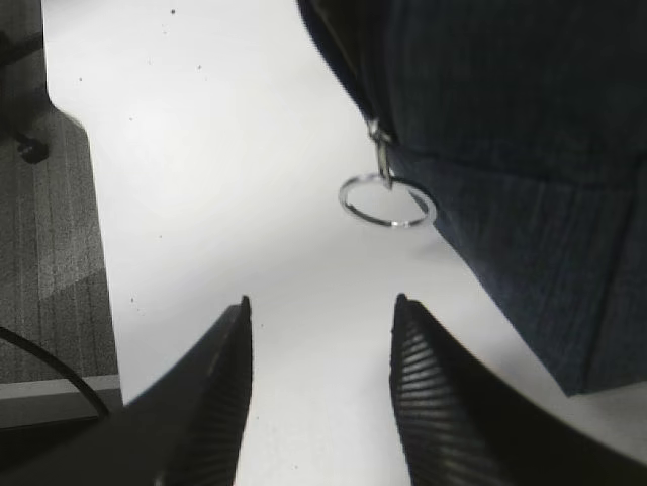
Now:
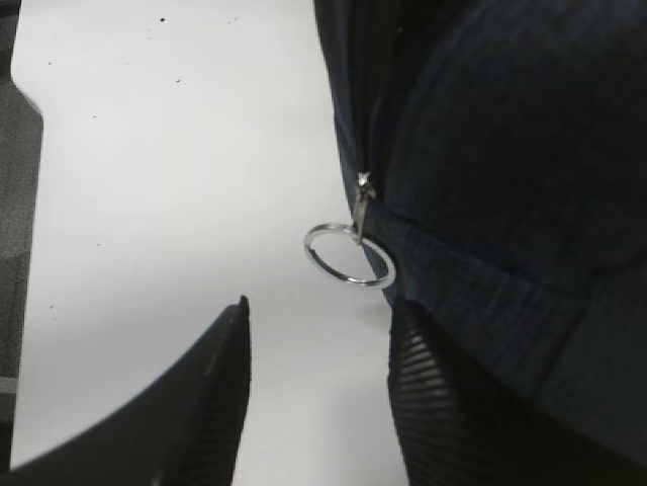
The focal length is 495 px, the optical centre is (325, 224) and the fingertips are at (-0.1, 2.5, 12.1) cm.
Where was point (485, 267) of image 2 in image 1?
[518, 181]
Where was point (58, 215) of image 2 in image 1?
[121, 218]
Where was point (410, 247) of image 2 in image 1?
[438, 179]
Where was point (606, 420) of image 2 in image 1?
out of view
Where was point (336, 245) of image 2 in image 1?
[368, 195]
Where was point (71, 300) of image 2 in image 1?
[148, 290]
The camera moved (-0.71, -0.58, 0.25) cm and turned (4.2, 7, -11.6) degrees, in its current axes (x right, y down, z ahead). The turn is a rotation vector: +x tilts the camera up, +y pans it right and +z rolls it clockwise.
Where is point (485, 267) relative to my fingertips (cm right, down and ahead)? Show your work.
Match in image 1: (518, 181)
Lens distortion: small
Without the rotation = (518, 181) rotated by (-4.2, -7, 11.6) degrees = (452, 250)
Disparity in x = 452 - 485 = -33 px
Pixels from centre = 452 - 325 = 127 px
Depth = (focal length * move right - pixels from centre * move ahead) / disparity = (495 * (-0.71) - 127 * 0.25) / (-33) = (-351.45 - 31.75) / (-33) = -383.2 / (-33) = 11.6 cm
Right of the camera = (x - centre x) * depth / focal length = (485 - 325) * 11.6 / 495 = 3.7 cm
Down from the camera = (y - centre y) * depth / focal length = (267 - 224) * 11.6 / 495 = 1.0 cm
From the fingertips = (right, down, depth) - fingertips = (3.7, 1.0, 11.6) - (-0.1, 2.5, 12.1) = (3.8, -1.5, -0.5) cm
If I closed now, would that point be between the fingertips? maybe
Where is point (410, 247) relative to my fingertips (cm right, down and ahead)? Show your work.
Match in image 1: (438, 179)
Lens distortion: small
Without the rotation = (438, 179) rotated by (-4.2, -7, 11.6) degrees = (379, 233)
Disparity in x = 379 - 410 = -31 px
Pixels from centre = 379 - 325 = 54 px
Depth = (focal length * move right - pixels from centre * move ahead) / disparity = (495 * (-0.71) - 54 * 0.25) / (-31) = (-351.45 - 13.5) / (-31) = -364.95 / (-31) = 11.8 cm
Right of the camera = (x - centre x) * depth / focal length = (410 - 325) * 11.8 / 495 = 2.0 cm
Down from the camera = (y - centre y) * depth / focal length = (247 - 224) * 11.8 / 495 = 0.5 cm
From the fingertips = (right, down, depth) - fingertips = (2.0, 0.5, 11.8) - (-0.1, 2.5, 12.1) = (2.1, -2.0, -0.3) cm
If I closed now, would that point be between the fingertips? no
